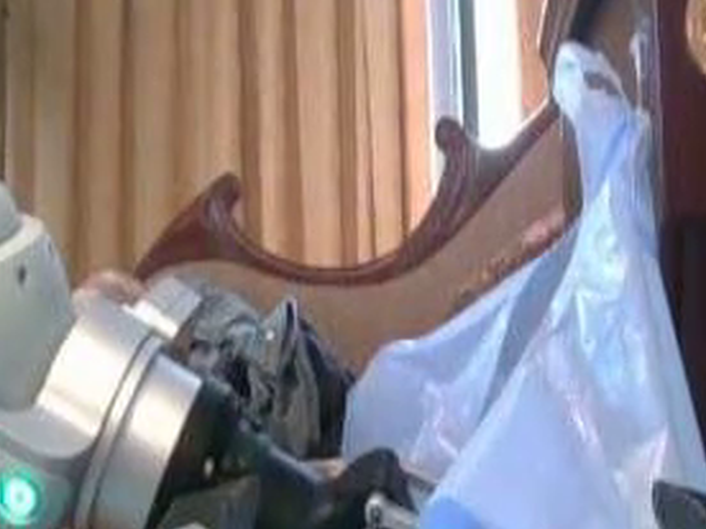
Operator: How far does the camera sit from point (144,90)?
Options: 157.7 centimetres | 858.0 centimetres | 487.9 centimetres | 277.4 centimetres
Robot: 277.4 centimetres
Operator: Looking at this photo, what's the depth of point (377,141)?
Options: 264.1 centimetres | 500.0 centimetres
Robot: 264.1 centimetres
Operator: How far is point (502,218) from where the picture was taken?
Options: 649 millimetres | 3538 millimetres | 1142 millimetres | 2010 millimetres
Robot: 2010 millimetres
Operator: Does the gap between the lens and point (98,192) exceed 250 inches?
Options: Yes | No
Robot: No
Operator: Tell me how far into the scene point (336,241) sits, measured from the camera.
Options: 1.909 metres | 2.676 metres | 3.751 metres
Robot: 2.676 metres
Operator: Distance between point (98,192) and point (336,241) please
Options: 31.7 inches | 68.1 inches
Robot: 31.7 inches
